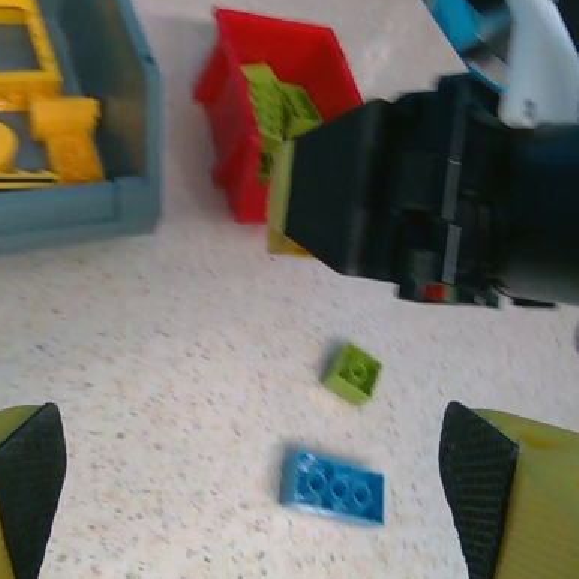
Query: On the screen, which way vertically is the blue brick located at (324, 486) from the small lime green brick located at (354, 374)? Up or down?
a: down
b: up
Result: a
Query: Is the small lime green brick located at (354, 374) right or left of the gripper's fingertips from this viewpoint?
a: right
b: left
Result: a
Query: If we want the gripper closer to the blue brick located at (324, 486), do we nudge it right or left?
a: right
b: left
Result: a
